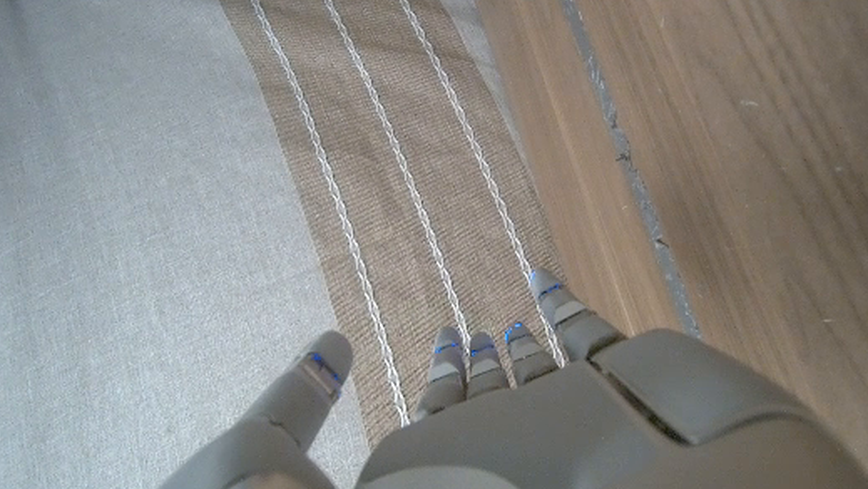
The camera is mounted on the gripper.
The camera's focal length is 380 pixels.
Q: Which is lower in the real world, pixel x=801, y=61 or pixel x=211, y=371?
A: pixel x=801, y=61
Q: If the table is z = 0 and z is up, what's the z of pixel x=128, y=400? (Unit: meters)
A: 0.608 m
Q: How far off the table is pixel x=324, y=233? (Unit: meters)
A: 0.303 m
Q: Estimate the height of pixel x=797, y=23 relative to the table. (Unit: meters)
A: 0.000 m
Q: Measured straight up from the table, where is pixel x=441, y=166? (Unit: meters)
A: 0.118 m
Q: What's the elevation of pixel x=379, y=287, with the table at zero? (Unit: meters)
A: 0.244 m
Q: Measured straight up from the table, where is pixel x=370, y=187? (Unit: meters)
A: 0.224 m
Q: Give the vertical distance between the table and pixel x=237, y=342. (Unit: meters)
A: 0.449 m
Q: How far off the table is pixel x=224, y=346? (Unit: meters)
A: 0.468 m
